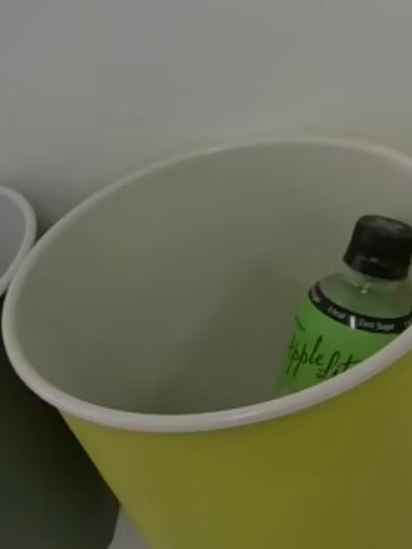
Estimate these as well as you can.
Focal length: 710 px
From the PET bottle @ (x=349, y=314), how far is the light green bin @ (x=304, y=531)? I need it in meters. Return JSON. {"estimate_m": 0.101}
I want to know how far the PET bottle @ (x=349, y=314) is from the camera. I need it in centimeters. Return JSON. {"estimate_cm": 34.0}
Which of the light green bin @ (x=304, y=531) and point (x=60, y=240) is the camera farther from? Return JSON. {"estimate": "point (x=60, y=240)"}
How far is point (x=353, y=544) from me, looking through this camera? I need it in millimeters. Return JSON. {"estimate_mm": 312}
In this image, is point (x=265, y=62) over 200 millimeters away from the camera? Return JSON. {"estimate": true}
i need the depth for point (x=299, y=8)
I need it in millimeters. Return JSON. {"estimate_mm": 351}
